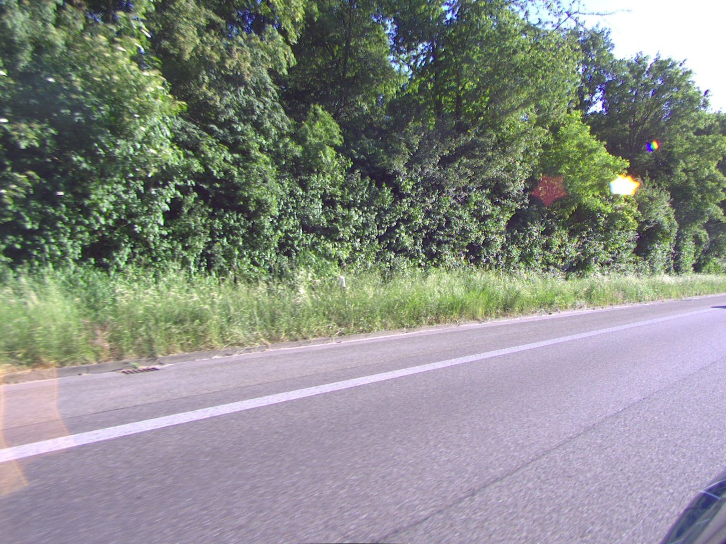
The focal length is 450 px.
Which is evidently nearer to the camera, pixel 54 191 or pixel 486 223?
pixel 54 191

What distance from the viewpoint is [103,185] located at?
32.0 feet

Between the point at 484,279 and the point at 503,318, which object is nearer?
the point at 503,318

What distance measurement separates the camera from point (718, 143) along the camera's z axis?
3709cm

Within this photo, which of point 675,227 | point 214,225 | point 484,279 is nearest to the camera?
point 214,225

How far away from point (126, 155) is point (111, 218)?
4.68 feet

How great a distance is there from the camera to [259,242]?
1287 centimetres

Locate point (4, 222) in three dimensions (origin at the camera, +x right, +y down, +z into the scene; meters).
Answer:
(-7.52, -0.99, 9.26)

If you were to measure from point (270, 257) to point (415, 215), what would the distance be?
6210 mm

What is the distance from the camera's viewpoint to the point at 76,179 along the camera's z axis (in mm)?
9619

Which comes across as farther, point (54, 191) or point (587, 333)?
point (587, 333)

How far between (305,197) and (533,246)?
12971 mm

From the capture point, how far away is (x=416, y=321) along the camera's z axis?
37.3 ft

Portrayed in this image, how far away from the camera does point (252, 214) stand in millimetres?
12627

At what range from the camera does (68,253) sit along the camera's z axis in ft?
31.4

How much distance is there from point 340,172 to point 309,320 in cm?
683

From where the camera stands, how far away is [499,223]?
66.3 feet

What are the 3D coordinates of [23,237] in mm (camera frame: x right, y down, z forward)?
(-7043, -682, 9188)

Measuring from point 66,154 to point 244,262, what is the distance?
15.5ft

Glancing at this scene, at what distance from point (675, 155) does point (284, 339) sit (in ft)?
142

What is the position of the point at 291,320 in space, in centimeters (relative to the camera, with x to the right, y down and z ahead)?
(-146, 96, 925)

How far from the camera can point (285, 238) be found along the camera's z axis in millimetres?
13376

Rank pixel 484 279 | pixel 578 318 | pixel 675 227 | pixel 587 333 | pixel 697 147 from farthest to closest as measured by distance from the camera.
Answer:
1. pixel 697 147
2. pixel 675 227
3. pixel 484 279
4. pixel 578 318
5. pixel 587 333
